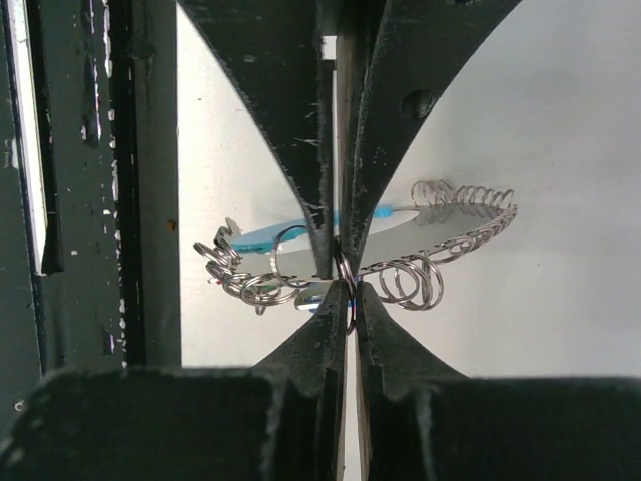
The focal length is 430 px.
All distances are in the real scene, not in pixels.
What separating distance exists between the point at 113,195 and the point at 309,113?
0.253 metres

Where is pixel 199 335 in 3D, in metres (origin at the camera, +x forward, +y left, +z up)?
(0.331, 0.090, -0.071)

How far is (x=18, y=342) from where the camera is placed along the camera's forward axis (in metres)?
0.332

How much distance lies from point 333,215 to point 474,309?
0.230 metres

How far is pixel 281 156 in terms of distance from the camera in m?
0.105

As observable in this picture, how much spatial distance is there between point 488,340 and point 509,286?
0.046 m

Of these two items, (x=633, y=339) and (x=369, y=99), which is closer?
(x=369, y=99)

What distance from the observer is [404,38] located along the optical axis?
0.075 m

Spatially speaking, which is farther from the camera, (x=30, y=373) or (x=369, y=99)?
(x=30, y=373)

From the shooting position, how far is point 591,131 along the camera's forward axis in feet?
0.927

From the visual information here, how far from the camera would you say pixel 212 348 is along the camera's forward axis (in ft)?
1.094

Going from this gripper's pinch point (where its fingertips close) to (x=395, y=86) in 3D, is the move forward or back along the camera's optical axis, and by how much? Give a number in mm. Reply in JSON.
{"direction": "back", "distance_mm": 62}

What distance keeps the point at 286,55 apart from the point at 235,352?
287 millimetres

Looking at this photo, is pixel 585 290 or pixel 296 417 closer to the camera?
pixel 296 417

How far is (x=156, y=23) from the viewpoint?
11.25 inches

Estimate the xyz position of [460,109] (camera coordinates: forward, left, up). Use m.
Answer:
(0.283, -0.094, 0.088)

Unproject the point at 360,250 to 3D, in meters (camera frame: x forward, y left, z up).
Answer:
(0.139, -0.013, -0.003)

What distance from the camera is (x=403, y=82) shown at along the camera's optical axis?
86 millimetres

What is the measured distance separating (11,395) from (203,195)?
21.7cm

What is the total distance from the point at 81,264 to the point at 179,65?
6.09 inches

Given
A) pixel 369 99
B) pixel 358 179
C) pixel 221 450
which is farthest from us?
pixel 358 179

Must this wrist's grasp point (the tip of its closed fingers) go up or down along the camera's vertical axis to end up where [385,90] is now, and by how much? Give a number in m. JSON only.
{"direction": "up", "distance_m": 0.048}

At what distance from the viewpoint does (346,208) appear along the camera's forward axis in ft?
0.410

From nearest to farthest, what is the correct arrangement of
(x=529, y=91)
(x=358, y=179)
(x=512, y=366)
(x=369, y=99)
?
(x=369, y=99) → (x=358, y=179) → (x=529, y=91) → (x=512, y=366)

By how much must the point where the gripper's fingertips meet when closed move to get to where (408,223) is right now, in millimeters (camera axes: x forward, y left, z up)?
(146, -50, 29)

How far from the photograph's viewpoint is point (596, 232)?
0.985ft

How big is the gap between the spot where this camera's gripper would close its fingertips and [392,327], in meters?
0.049
